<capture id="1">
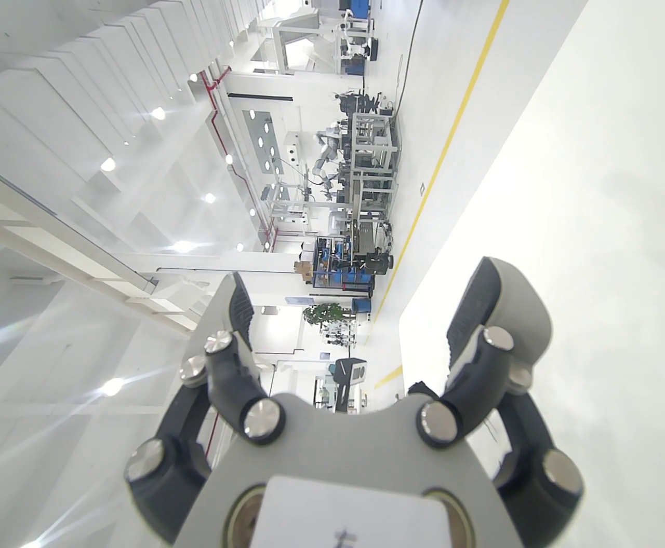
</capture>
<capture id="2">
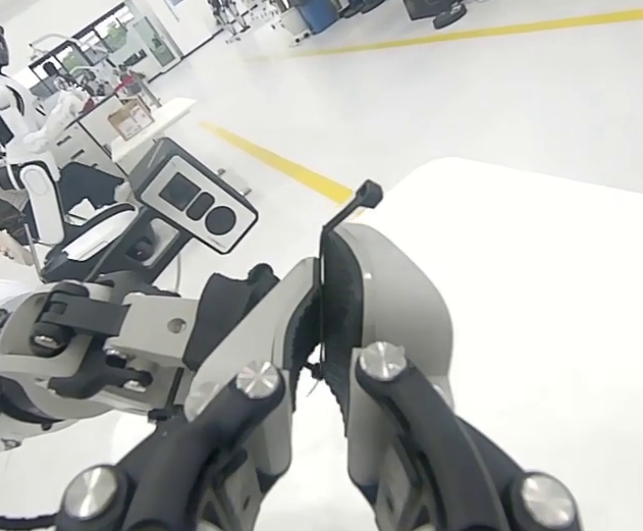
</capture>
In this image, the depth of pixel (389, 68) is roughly 3.23 m.
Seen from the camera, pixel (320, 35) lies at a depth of 4.96 m.
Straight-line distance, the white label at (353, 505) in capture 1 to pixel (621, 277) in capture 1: 0.27 m.
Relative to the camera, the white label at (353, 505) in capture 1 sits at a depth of 0.04 m.
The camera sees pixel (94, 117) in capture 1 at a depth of 3.07 m.
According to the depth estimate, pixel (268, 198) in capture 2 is 2.65 m from the camera.
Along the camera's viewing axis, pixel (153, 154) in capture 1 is 4.36 m out.
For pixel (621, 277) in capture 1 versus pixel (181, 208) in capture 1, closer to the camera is pixel (621, 277) in capture 1.
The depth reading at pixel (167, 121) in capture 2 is 2.57 m.
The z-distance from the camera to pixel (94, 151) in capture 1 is 3.21 m.
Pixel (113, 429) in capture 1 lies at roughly 3.97 m from the camera.
